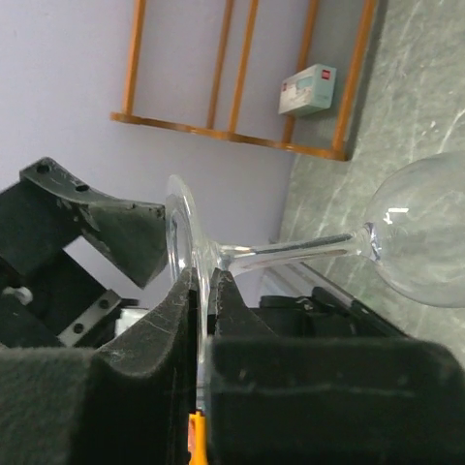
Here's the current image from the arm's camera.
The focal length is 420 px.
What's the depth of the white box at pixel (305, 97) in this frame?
I'd estimate 0.59 m.
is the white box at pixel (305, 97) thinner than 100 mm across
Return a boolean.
true
